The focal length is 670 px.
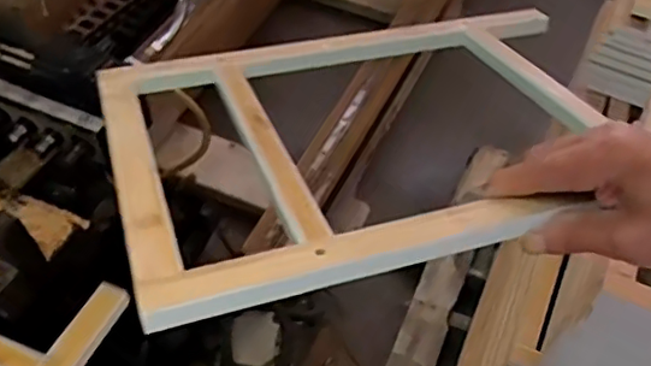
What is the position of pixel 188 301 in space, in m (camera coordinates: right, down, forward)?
(-0.066, 0.058, 0.327)

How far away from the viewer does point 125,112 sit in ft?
1.610

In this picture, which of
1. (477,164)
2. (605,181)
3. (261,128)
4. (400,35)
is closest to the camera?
(605,181)

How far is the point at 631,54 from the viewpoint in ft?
3.150

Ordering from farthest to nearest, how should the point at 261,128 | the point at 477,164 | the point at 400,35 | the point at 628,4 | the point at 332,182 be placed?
the point at 477,164 > the point at 332,182 > the point at 628,4 > the point at 400,35 > the point at 261,128

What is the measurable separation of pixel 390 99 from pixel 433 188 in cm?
37.9

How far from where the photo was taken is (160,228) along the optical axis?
1.219 ft

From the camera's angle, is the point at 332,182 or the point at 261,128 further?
the point at 332,182

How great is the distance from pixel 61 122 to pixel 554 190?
486 mm

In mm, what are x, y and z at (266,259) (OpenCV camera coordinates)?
(-31, 40, 351)

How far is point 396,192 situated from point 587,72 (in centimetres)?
114.8

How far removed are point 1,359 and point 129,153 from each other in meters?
0.202

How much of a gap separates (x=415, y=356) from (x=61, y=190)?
931mm

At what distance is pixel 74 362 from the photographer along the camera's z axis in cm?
50.2

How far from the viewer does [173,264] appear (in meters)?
0.347

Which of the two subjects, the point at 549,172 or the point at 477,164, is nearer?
the point at 549,172

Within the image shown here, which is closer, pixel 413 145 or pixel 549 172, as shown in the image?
pixel 549 172

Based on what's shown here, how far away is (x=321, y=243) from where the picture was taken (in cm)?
35.6

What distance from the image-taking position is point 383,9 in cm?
248.4

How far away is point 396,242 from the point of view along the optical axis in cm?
36.6

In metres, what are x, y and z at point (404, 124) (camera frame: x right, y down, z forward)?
(0.235, -0.172, 1.978)

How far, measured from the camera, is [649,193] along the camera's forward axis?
0.333m

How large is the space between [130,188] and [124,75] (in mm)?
154
